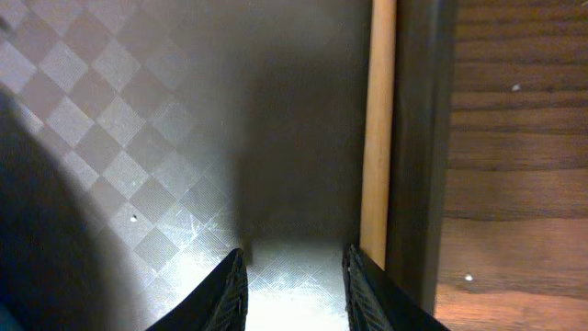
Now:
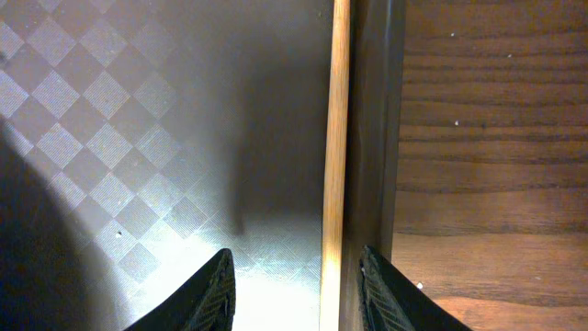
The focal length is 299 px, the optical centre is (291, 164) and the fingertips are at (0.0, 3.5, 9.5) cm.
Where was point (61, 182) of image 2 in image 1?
[72, 161]
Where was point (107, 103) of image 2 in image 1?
[116, 74]
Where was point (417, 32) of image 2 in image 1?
out of view
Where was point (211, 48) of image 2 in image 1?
[229, 8]
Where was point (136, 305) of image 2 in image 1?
[154, 294]
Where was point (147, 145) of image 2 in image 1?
[161, 120]
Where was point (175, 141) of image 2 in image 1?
[191, 115]
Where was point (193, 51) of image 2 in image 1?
[210, 12]
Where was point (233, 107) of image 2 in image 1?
[254, 75]
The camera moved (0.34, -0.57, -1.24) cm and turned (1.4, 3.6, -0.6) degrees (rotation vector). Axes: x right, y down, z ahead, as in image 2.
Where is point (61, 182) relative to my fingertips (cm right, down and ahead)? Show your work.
In image 1: (72, 161)
Lens distortion: small
Without the rotation = (72, 161) rotated by (-1.4, -3.6, 0.6) degrees = (42, 166)
Shift in x = 42 - 61 = -19 px
Pixels from centre = 42 - 291 = -249 px
Depth = (focal length · move right - pixels from centre · move ahead) / shift = (299 · 0.34 - (-249) · (-1.24)) / (-19) = (101.66 - 308.76) / (-19) = -207.1 / (-19) = 10.9 cm
Right of the camera = (x - centre x) · depth / focal length = (61 - 291) · 10.9 / 299 = -8.4 cm
Down from the camera = (y - centre y) · depth / focal length = (182 - 164) · 10.9 / 299 = 0.7 cm
Offset = (right, down, depth) - fingertips = (-8.4, 0.7, 10.9) - (0.0, 3.5, 9.5) = (-8.4, -2.8, 1.4) cm
Is that point where the fingertips would close? no
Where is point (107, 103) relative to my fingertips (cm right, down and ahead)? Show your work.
In image 1: (116, 74)
Lens distortion: small
Without the rotation = (116, 74) rotated by (-1.4, -3.6, 0.6) degrees = (92, 77)
Shift in y = 77 - 103 = -26 px
Pixels from centre = 77 - 164 = -87 px
Depth = (focal length · move down - pixels from centre · move ahead) / shift = (299 · (-0.57) - (-87) · (-1.24)) / (-26) = (-170.43 - 107.88) / (-26) = -278.31 / (-26) = 10.7 cm
Right of the camera = (x - centre x) · depth / focal length = (107 - 291) · 10.7 / 299 = -6.6 cm
Down from the camera = (y - centre y) · depth / focal length = (103 - 164) · 10.7 / 299 = -2.2 cm
Offset = (right, down, depth) - fingertips = (-6.6, -2.2, 10.7) - (0.0, 3.5, 9.5) = (-6.6, -5.7, 1.2) cm
Is that point where the fingertips would close? no
